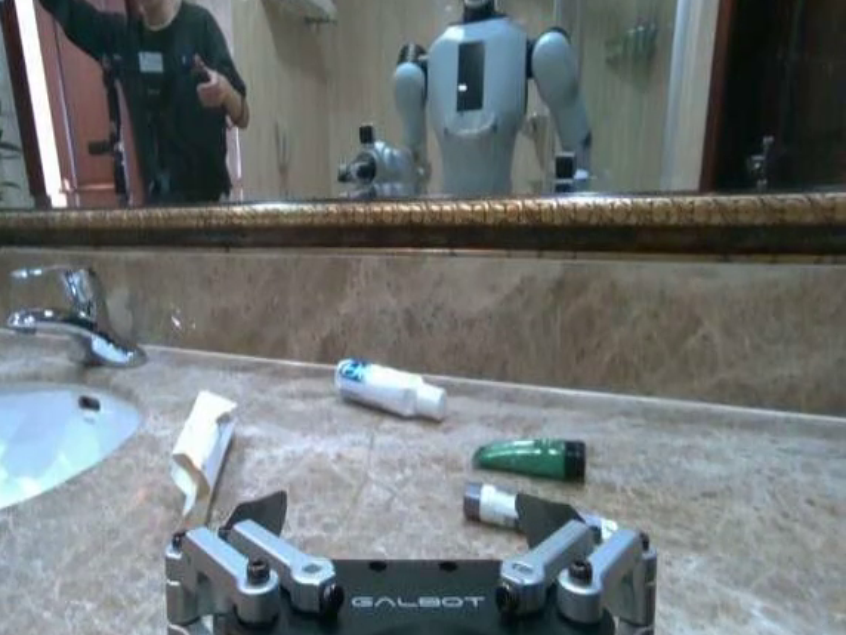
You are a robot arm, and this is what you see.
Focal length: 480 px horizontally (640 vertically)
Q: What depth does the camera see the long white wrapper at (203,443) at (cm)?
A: The long white wrapper at (203,443) sits about 41.0 centimetres away.
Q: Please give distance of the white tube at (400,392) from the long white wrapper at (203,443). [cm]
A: ~21.0 centimetres
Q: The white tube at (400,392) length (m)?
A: Maybe 0.134 metres.
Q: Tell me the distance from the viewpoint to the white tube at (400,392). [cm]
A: Looks like 52.5 centimetres.
